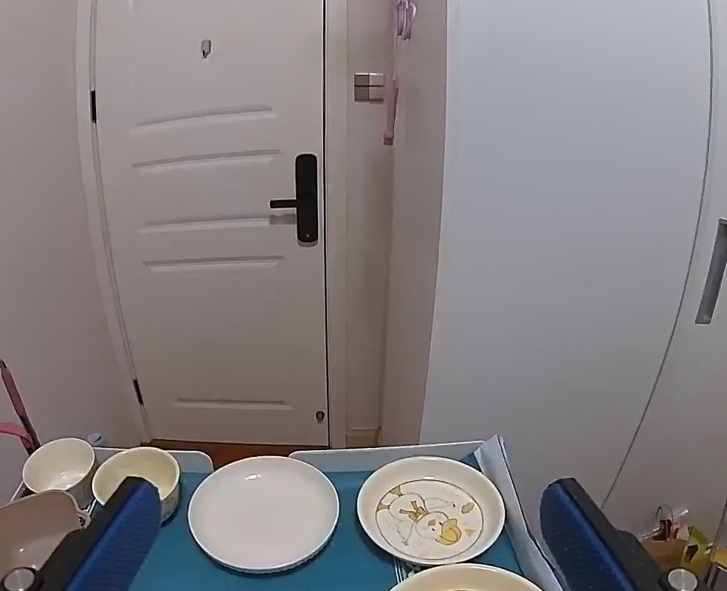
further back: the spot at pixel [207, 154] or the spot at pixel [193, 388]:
the spot at pixel [193, 388]
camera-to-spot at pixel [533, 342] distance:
0.7 m
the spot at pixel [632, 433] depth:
0.8 m
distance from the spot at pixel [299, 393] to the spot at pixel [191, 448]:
0.5 m
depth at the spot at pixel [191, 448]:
1.6 m
